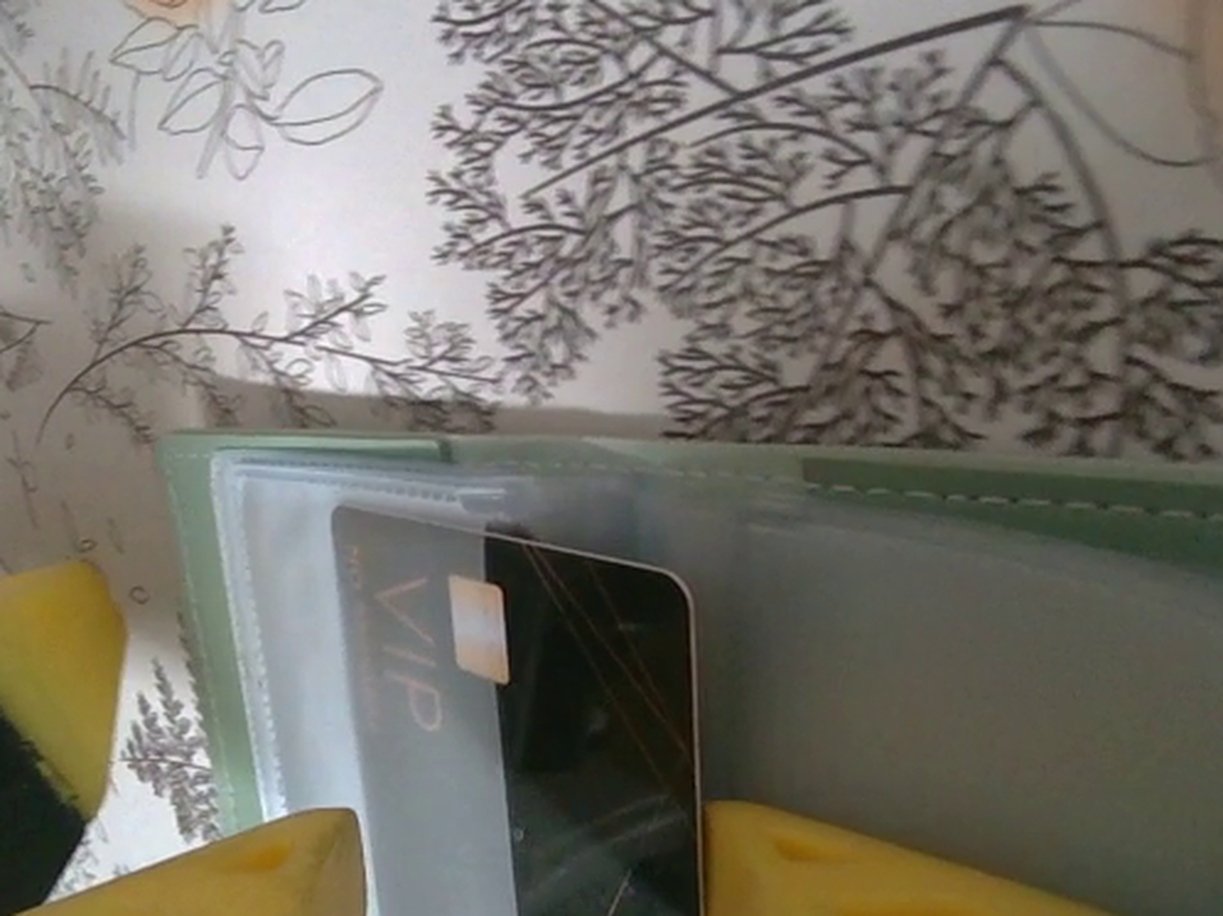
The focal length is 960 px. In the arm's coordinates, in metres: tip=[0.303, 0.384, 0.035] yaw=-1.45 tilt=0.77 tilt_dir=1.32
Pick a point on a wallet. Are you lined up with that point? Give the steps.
Wallet: pixel (1003, 607)
Going straight down, the gripper lands at: (601, 802)
Gap right in the picture ≈ 0.037 m
Gap up in the picture ≈ 0.028 m
Picture right, in the arm's axes = (cos(yaw), sin(yaw)) = (cos(-1.45), sin(-1.45)) = (0.121, -0.993)
Picture up, in the arm's axes = (-sin(yaw), cos(yaw)) = (0.993, 0.121)
Move = gap right × picture right + gap up × picture up = 0.037 × (0.121, -0.993) + 0.028 × (0.993, 0.121) = (0.032, -0.033) m
Target = tip + move = (0.303, 0.384) + (0.032, -0.033) = (0.335, 0.351) m
Distance to move = √(0.032² + (-0.033)²) = 0.046 m
Lined up (within 0.02 m)? 0.046 ≥ 0.02, so no
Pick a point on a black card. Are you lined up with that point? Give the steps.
Black card: pixel (561, 681)
Going straight down, the gripper lands at: (601, 802)
Gap right in the picture ≈ -0.006 m
Gap up in the picture ≈ 0.012 m
Picture right, in the arm's axes = (cos(yaw), sin(yaw)) = (cos(-1.45), sin(-1.45)) = (0.121, -0.993)
Picture up, in the arm's axes = (-sin(yaw), cos(yaw)) = (0.993, 0.121)
Move = gap right × picture right + gap up × picture up = -0.006 × (0.121, -0.993) + 0.012 × (0.993, 0.121) = (0.011, 0.007) m
Target = tip + move = (0.303, 0.384) + (0.011, 0.007) = (0.314, 0.391) m
Distance to move = √(0.011² + 0.007²) = 0.013 m
Lined up (within 0.02 m)? 0.013 < 0.02, so yes
